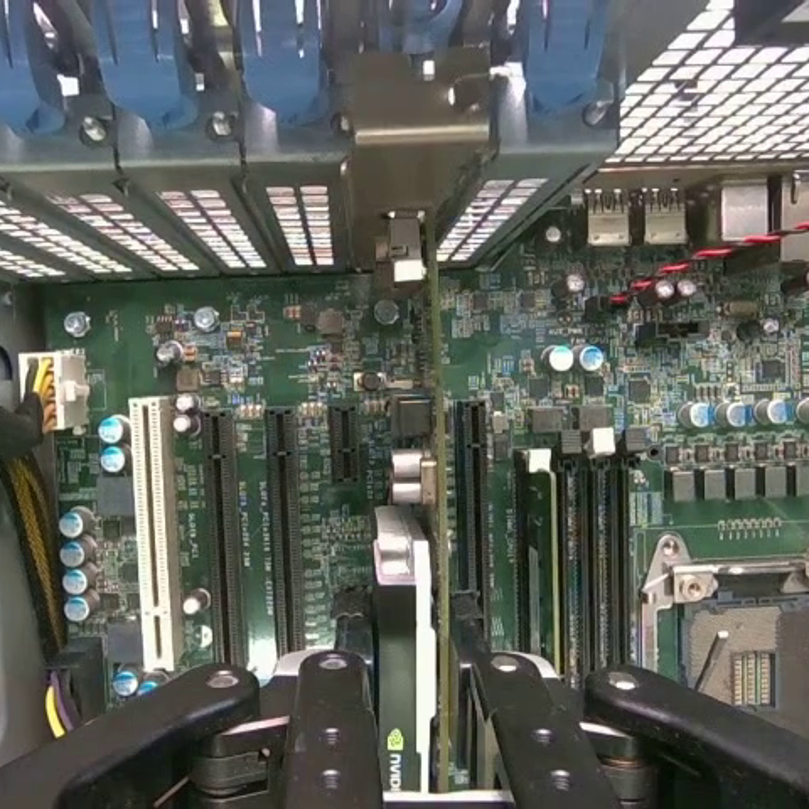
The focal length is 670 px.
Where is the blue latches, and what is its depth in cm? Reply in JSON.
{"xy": [164, 66], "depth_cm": 9.4}
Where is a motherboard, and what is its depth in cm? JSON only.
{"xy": [300, 336], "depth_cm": 21.6}
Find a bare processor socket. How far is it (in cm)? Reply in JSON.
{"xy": [757, 641], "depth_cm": 22.3}
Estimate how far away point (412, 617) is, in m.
0.140
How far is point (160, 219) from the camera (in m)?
0.140
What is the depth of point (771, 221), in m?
0.195
